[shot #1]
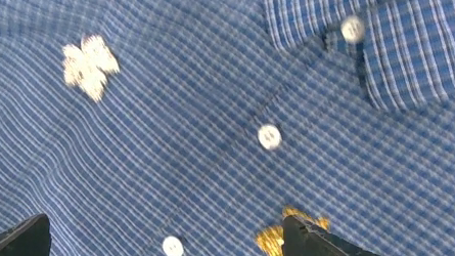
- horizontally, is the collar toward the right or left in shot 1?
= right
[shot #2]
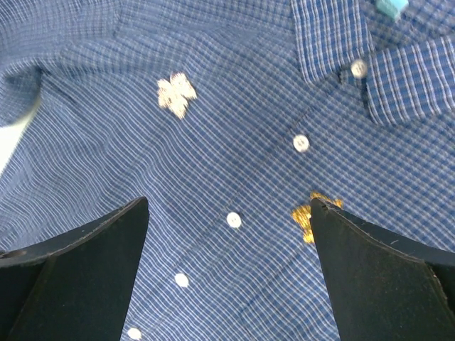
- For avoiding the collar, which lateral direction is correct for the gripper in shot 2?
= left
